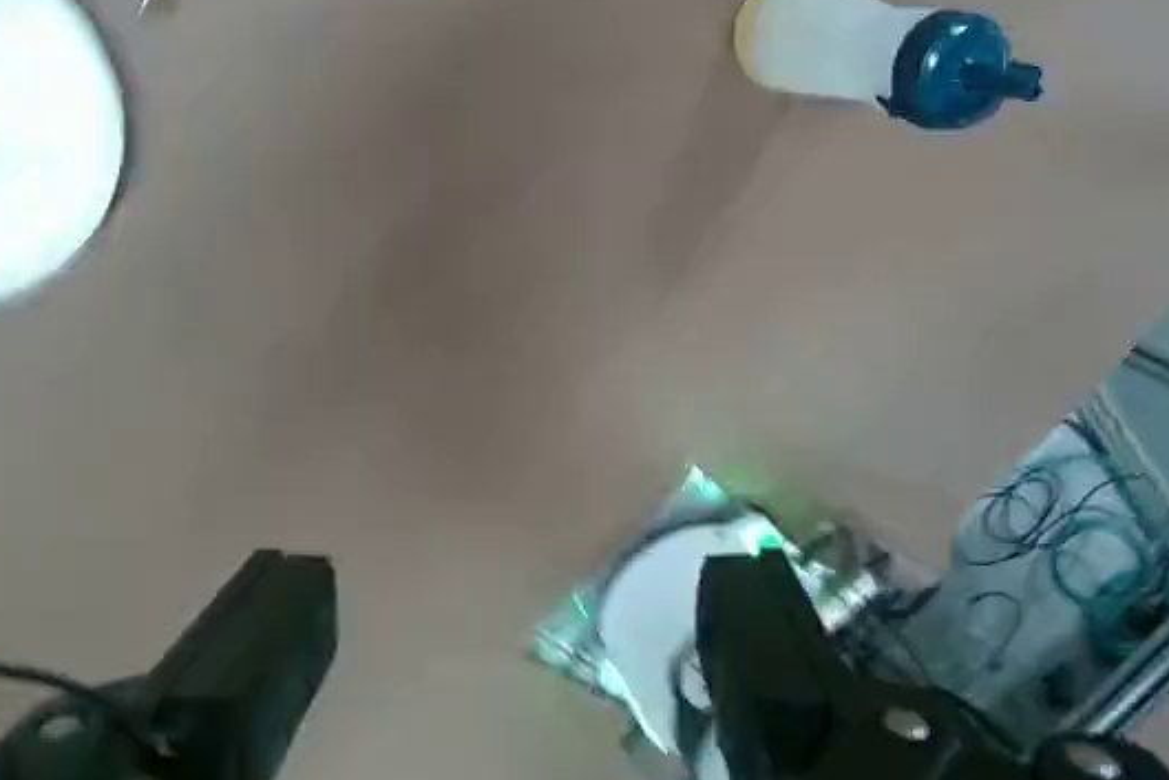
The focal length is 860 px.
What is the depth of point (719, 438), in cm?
64.4
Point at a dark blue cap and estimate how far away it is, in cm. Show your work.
Position in the image: (955, 67)
Edges: (897, 51), (1032, 100)
Span in pixels = √((1032 − 897)² + (100 − 51)²) = 144 px
True span ≈ 6.2 cm
Depth = focal length × true span / span in pixels = 860 × 6.2 / 144 = 37.0 cm
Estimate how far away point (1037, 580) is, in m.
2.11
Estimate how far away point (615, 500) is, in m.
0.63
